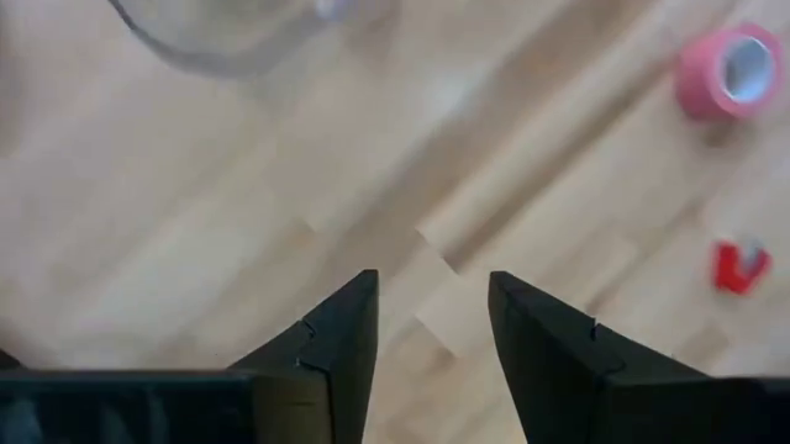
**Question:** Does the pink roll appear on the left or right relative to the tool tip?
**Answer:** right

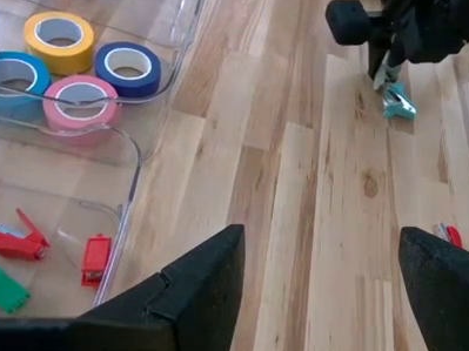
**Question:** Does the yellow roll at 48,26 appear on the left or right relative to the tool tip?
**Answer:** left

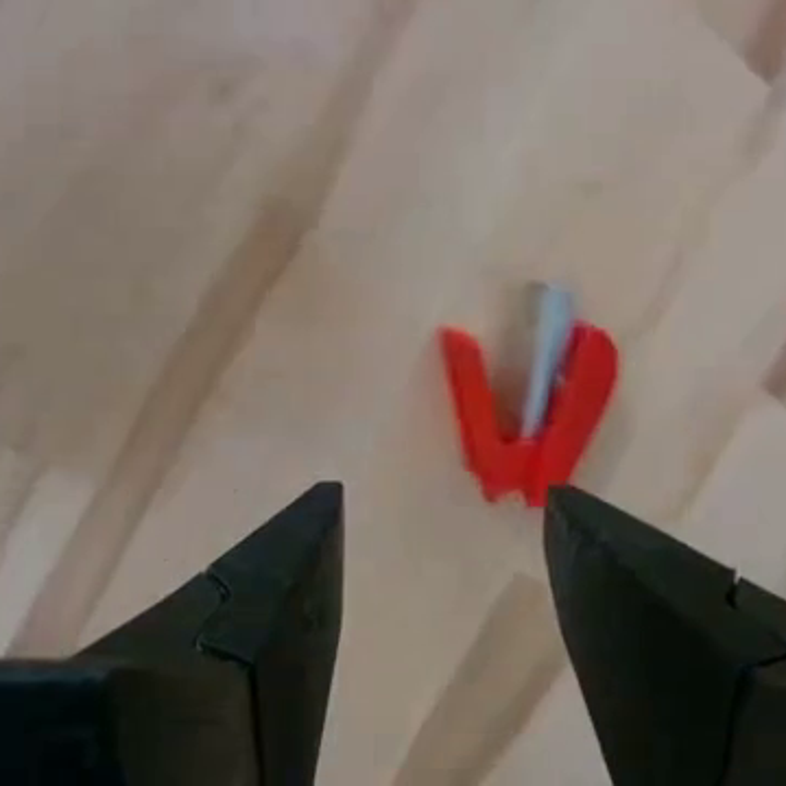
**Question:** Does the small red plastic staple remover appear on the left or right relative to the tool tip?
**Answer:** right

